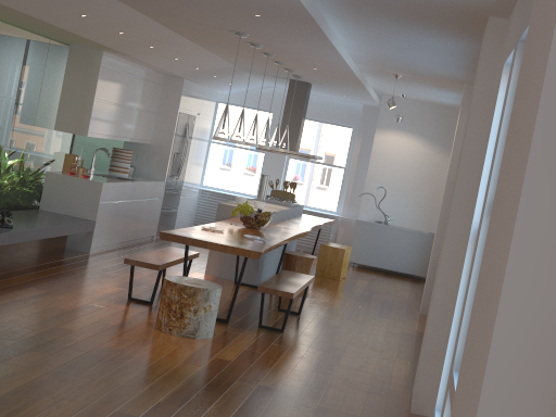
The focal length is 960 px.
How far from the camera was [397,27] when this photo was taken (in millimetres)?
7637

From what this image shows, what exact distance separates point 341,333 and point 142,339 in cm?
234

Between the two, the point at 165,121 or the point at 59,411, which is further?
the point at 165,121

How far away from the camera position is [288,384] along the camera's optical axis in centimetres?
662

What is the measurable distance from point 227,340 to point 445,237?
2.19 metres

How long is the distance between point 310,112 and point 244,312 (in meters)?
7.12

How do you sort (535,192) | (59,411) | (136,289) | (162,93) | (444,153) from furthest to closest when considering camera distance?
1. (444,153)
2. (162,93)
3. (136,289)
4. (59,411)
5. (535,192)

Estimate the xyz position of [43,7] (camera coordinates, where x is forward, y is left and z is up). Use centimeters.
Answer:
(800, 191, 165)

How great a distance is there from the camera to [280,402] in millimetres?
6141

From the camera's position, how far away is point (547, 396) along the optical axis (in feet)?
5.58

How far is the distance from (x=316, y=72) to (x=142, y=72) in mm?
2532

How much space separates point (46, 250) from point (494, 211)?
8813 millimetres

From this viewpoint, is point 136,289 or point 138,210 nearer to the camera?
point 136,289

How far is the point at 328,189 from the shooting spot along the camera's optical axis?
1582cm

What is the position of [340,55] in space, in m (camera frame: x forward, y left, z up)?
(8.89, -0.58, 1.42)

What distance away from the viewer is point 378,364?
7.86 m

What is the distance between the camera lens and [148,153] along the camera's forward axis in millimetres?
13502

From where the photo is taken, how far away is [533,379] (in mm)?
1705

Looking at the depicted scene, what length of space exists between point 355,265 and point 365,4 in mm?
8529

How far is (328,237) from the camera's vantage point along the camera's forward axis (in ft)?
51.4

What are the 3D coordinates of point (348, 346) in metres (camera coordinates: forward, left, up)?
(8.35, -0.61, -1.20)

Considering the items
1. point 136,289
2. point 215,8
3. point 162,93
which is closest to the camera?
point 215,8

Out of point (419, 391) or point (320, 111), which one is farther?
point (320, 111)
